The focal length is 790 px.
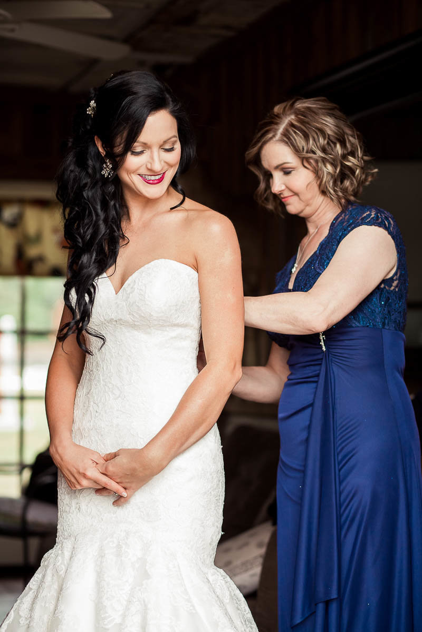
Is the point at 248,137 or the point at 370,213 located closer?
the point at 370,213

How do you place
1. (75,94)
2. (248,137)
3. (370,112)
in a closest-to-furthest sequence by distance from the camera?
(370,112) → (248,137) → (75,94)

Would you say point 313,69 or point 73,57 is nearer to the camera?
point 313,69

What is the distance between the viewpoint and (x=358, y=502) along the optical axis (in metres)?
2.10

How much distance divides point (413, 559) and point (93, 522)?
0.86 metres

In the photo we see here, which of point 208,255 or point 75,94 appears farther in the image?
point 75,94

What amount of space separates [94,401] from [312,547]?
73 centimetres

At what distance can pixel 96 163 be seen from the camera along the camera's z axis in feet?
6.82

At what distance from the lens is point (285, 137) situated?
2.32 meters

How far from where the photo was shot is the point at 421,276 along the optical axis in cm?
406

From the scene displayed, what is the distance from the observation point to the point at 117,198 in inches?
82.9

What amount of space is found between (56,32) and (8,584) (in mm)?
3833

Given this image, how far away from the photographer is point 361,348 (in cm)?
218

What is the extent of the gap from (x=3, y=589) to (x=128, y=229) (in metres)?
4.17

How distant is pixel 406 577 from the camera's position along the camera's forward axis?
209cm

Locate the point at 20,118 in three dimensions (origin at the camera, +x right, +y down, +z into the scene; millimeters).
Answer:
(-1630, -1688, 6746)

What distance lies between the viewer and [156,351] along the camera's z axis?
6.38ft

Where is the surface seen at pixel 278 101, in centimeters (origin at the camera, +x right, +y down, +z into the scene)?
(40, -128, 471)

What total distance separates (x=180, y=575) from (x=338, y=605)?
507mm

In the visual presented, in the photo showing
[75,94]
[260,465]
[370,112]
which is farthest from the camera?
[75,94]

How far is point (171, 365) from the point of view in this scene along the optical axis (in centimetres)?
195

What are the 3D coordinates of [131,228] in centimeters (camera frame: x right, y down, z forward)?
(-21, -23, 208)

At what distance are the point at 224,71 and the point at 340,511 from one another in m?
4.14
